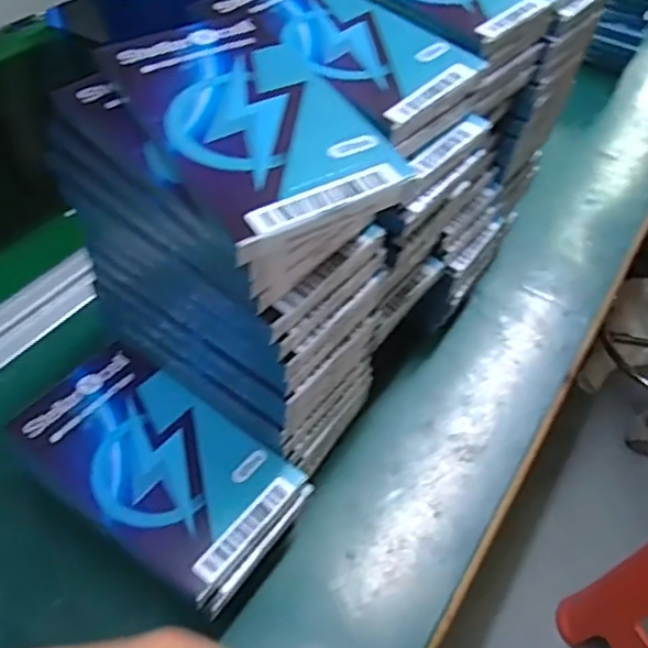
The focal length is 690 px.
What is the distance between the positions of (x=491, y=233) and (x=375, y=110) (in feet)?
0.640

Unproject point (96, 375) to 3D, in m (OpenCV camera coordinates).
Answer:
(-0.121, 0.027, 0.369)

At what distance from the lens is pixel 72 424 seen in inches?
13.71

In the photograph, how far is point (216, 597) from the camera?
314 mm

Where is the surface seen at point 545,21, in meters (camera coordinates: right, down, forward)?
(0.128, -0.175, 0.400)

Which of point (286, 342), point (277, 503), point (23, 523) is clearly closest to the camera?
point (286, 342)

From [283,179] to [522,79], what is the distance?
8.87 inches

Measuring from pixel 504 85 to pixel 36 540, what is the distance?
0.360 metres

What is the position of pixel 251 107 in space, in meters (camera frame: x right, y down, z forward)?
(-0.029, -0.087, 0.276)

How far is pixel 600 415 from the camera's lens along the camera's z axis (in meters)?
1.403

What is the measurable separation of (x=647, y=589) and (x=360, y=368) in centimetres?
76.5

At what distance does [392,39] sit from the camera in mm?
347

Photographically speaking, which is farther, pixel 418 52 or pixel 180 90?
pixel 418 52

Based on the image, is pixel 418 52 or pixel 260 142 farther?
pixel 418 52

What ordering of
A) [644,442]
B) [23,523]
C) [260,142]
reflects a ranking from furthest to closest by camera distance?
[644,442]
[23,523]
[260,142]

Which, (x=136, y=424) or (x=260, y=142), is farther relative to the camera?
(x=136, y=424)

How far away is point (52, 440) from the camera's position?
342mm

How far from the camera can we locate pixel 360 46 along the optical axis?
33.9 centimetres

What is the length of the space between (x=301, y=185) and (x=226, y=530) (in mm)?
164

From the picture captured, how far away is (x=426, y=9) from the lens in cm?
36.3

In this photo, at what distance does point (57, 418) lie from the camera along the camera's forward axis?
34.9cm

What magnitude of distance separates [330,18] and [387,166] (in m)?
0.137

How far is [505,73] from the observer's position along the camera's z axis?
1.269ft
